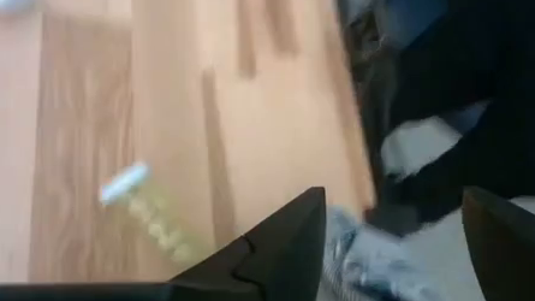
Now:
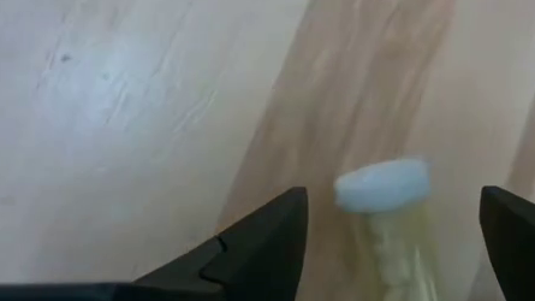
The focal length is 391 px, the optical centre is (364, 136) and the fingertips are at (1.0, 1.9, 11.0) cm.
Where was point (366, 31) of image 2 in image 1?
[82, 118]
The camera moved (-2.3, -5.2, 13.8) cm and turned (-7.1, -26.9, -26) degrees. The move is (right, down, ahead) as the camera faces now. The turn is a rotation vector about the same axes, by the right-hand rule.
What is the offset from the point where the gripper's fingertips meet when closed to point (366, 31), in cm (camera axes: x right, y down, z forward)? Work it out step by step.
Match in image 1: (82, 118)
Lens distortion: small, but the point shifts too little to triangulate reliably
Depth ≈ 12.9 cm
Right of the camera = (x − centre x) × depth ÷ focal length = (366 − 364) × 12.9 ÷ 391 = 0.1 cm
Down from the camera = (y − centre y) × depth ÷ focal length = (31 − 136) × 12.9 ÷ 391 = -3.5 cm
From the fingertips = (right, down, depth) − fingertips = (0.1, -3.5, 12.9) − (1.0, 1.9, 11.0) = (-0.9, -5.4, 1.9) cm
Between the fingers? no
